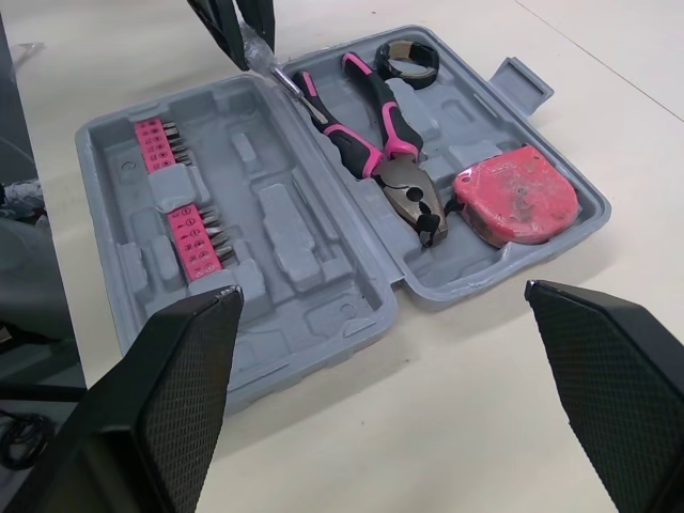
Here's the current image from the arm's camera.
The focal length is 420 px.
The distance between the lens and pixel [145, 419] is 5.6cm.
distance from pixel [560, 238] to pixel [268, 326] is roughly 14.9cm
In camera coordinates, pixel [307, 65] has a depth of 29.0cm.
